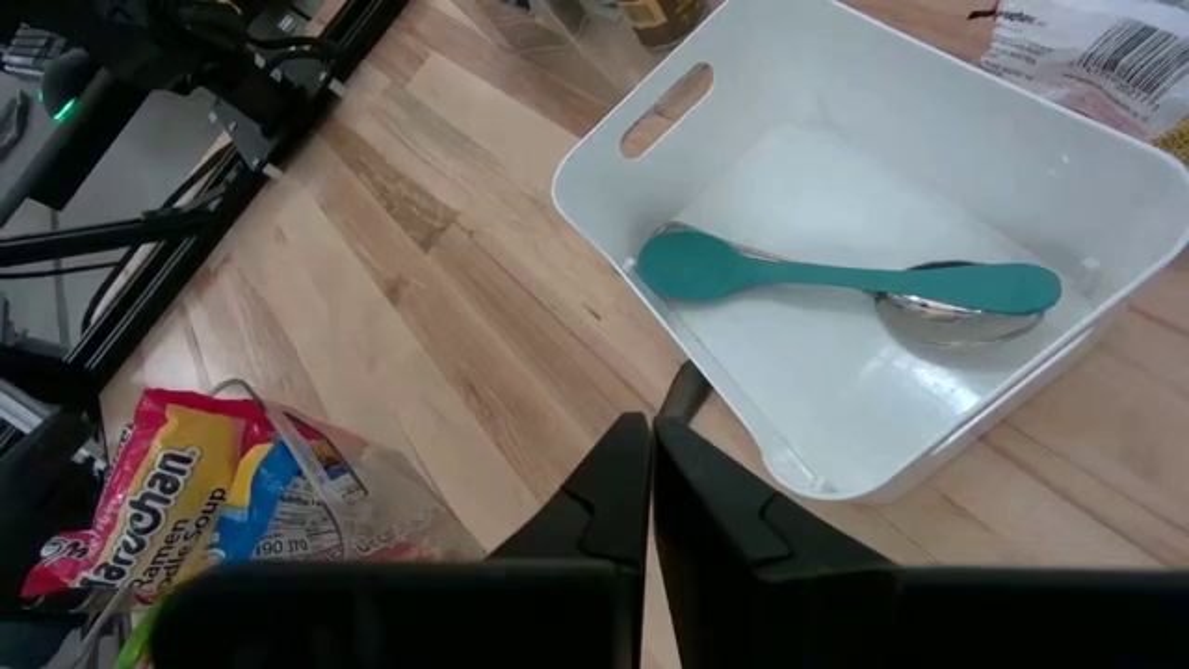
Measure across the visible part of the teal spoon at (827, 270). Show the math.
True span: about 17.7 cm
Edges: (638, 262), (1059, 281)
Span in pixels = sqrt((1059 - 638)^2 + (281 - 262)^2) = 421 px
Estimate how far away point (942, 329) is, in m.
0.234
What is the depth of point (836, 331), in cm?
27.0
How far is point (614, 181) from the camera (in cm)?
29.8
